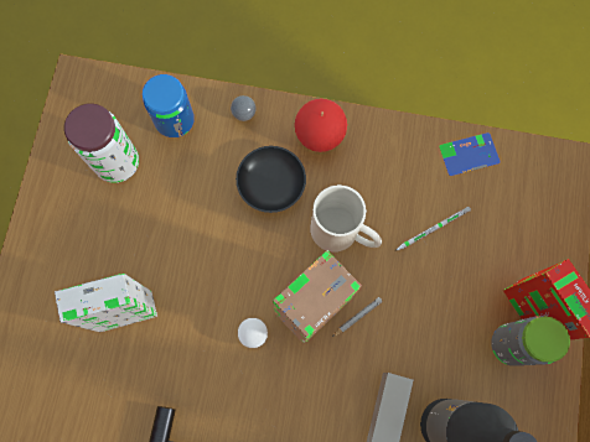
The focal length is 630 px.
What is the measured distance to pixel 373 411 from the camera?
0.899 metres

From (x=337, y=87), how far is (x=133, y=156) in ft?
3.005

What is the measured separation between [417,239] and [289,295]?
270 mm

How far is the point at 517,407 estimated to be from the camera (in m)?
0.903

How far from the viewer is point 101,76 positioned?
1.024m

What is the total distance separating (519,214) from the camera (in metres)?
0.974

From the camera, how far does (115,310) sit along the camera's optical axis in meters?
0.784

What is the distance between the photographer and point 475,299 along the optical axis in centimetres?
94.1

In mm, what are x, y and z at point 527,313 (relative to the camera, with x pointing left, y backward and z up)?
(-336, -904, -135)

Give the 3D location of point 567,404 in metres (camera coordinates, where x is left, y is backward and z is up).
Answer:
(-0.395, -0.905, -0.266)

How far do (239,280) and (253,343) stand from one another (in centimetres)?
10.5

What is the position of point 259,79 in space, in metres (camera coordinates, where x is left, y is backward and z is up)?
(0.098, -1.744, 0.394)

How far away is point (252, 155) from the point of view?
38.23 inches

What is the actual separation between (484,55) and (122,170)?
1.217 m

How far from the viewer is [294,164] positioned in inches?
38.37

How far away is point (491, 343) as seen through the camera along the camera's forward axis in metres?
0.919

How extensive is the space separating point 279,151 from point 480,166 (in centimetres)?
31.9
